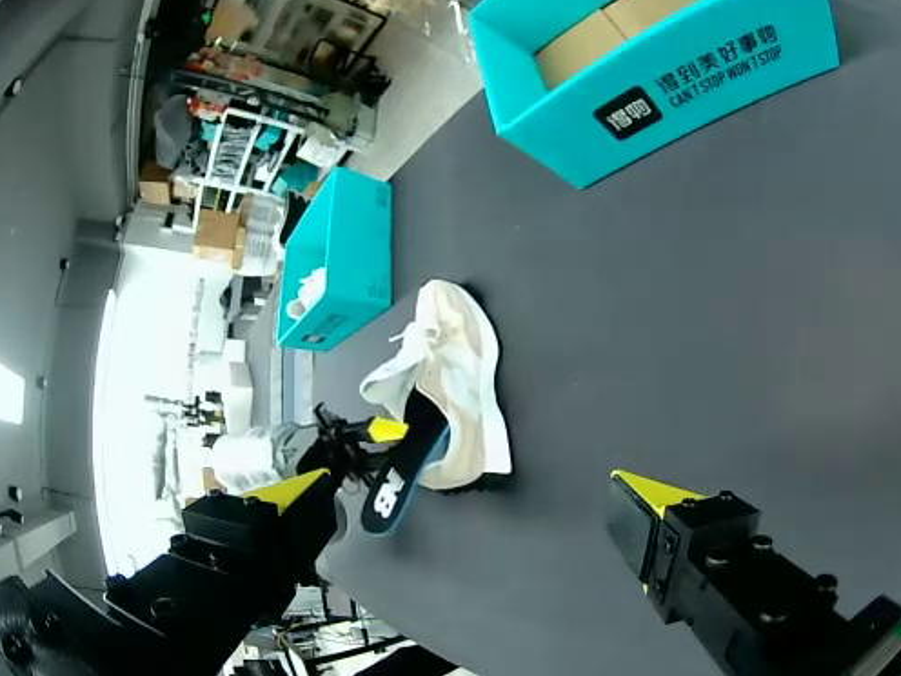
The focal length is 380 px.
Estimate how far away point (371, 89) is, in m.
3.070
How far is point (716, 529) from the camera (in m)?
0.051
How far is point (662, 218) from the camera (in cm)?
33.6
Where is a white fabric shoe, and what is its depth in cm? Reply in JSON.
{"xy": [449, 355], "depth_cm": 45.5}
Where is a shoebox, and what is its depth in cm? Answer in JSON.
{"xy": [602, 46], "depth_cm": 38.9}
